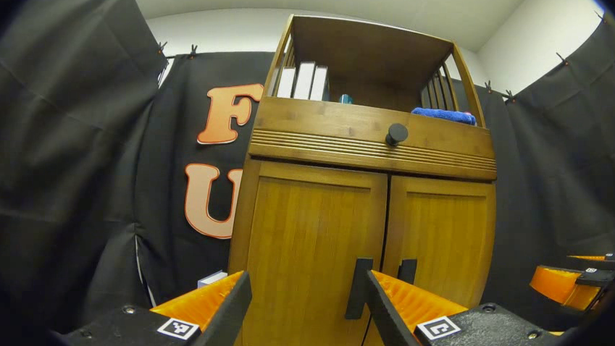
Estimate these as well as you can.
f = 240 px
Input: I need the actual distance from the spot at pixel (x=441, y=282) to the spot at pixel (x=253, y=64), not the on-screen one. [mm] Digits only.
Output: 1167
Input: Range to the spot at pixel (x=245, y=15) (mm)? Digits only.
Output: 1822
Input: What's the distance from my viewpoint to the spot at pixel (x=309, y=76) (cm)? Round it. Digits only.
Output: 57
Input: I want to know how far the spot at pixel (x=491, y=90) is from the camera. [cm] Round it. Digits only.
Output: 89
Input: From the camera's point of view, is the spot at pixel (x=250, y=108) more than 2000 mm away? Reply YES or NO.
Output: NO
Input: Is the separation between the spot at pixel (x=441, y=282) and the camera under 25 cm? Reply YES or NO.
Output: NO
